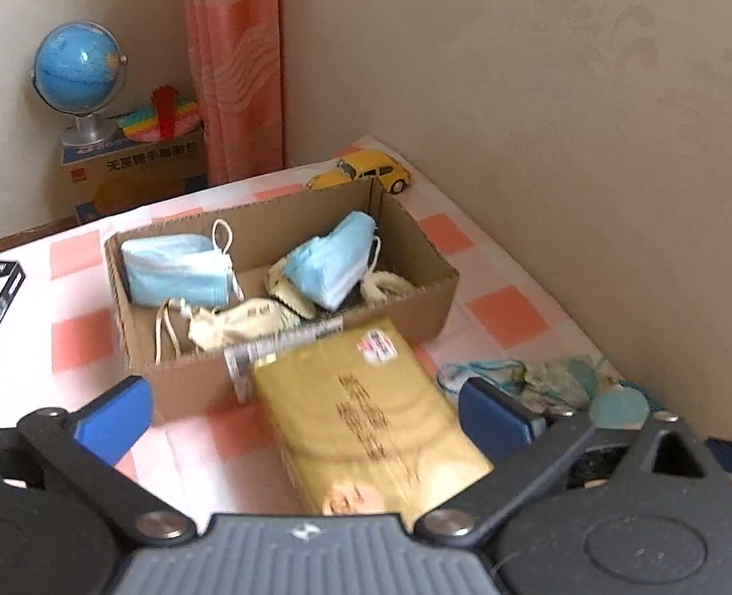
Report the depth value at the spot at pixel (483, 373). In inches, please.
About 13.5 in
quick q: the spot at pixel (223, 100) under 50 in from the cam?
Yes
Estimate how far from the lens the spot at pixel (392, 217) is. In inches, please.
About 15.5 in
